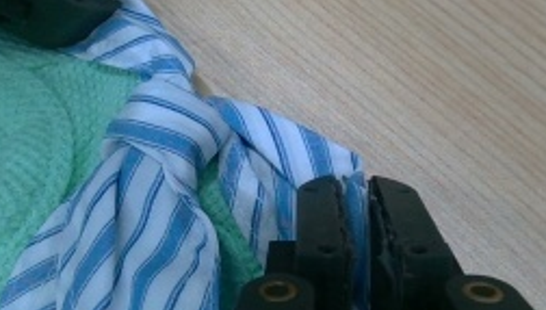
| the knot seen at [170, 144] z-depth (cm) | 8 |
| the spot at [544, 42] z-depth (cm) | 12 |
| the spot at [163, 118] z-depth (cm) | 9 |
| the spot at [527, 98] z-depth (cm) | 12 |
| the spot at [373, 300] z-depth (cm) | 8 |
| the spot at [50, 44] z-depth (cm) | 13 |
